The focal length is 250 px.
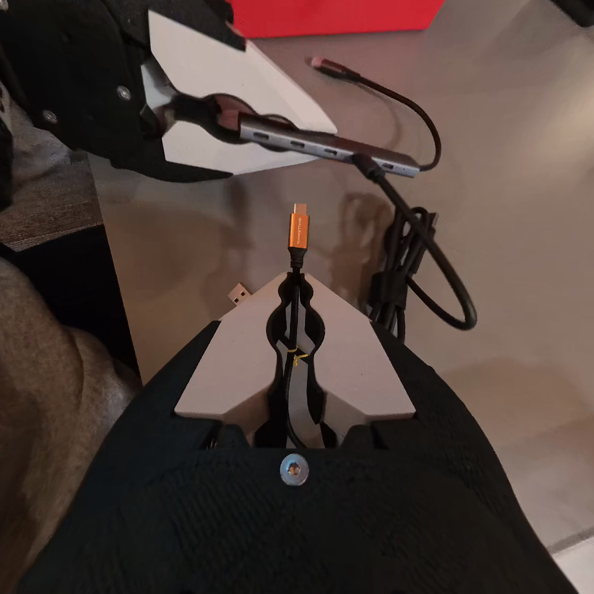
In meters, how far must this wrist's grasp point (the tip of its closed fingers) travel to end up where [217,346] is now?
0.080

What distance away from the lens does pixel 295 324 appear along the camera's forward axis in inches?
5.76

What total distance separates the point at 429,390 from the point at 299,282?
0.079 m

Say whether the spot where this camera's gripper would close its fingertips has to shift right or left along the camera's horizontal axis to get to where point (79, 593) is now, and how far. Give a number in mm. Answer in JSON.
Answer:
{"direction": "left", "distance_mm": 32}

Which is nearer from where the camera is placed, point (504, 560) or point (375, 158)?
point (504, 560)

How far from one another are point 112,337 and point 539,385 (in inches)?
15.29

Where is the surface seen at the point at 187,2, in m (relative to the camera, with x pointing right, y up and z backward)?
(-0.045, 0.121, -0.103)

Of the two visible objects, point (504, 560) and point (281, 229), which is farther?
point (281, 229)

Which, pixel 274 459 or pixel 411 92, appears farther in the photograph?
pixel 411 92

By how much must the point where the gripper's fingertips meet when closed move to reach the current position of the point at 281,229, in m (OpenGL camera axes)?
(-0.012, 0.040, -0.042)

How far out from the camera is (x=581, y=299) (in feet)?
0.715

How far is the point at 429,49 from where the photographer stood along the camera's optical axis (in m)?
0.253

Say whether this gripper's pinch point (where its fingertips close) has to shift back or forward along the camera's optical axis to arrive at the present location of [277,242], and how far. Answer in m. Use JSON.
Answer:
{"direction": "forward", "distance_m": 0.040}

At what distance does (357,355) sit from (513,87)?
359 mm

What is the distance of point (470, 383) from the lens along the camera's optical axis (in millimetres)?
191

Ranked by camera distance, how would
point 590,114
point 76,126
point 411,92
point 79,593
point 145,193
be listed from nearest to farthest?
point 79,593
point 76,126
point 145,193
point 411,92
point 590,114

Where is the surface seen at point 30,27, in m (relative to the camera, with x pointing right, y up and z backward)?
(-0.110, 0.111, -0.102)

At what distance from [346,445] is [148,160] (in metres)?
0.182

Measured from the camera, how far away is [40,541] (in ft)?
0.563

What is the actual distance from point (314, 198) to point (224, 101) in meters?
0.090

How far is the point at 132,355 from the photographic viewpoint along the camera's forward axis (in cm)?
25.7

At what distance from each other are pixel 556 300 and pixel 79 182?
1273 millimetres

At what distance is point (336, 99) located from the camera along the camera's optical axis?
8.93 inches

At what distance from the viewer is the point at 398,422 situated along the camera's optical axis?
2.46 inches

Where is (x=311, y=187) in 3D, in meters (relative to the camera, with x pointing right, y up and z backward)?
(0.012, 0.090, -0.206)

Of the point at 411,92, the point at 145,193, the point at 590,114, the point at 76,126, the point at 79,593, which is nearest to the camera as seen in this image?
the point at 79,593

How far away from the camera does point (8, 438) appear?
0.172 metres
